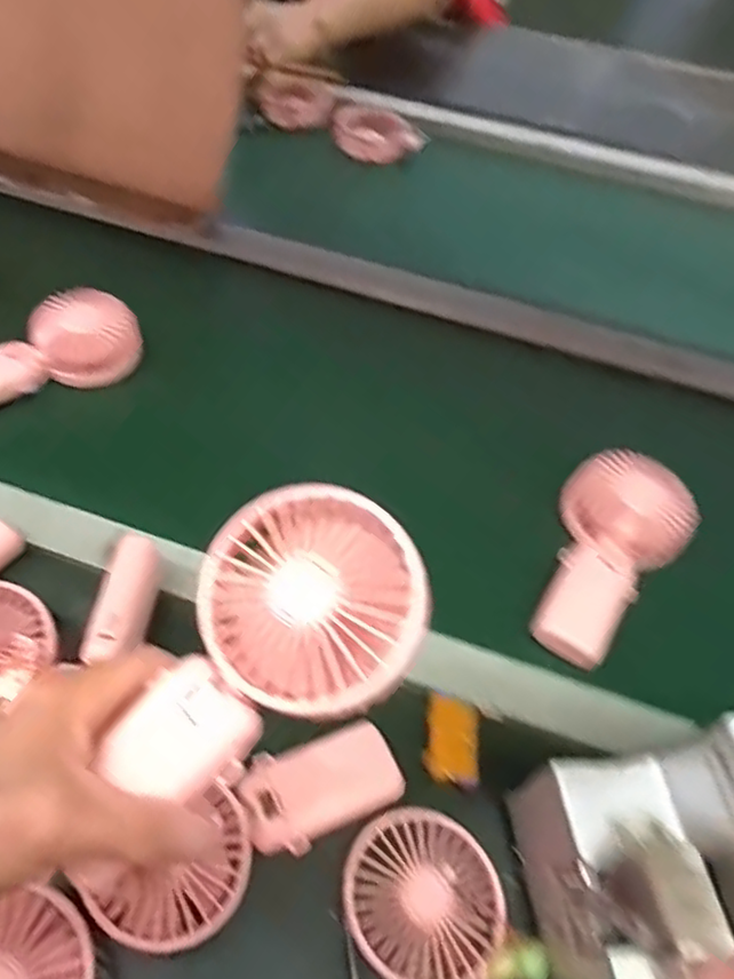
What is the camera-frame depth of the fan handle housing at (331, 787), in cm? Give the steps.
Opposite edges: (249, 821), (400, 769)
Physical span across the view ~ 9.5 cm
Span in the image = sqrt((400 - 249)**2 + (821 - 769)**2) = 160 px
Focal length ~ 700 px
Depth = focal length * physical span / span in the image = 700 * 9.5 / 160 = 41.6 cm
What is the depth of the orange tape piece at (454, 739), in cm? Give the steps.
Opposite edges: (456, 699), (450, 783)
Physical span across the view ~ 5.4 cm
Span in the image = sqrt((456 - 450)**2 + (783 - 699)**2) = 84 px
Depth = focal length * physical span / span in the image = 700 * 5.4 / 84 = 45.0 cm
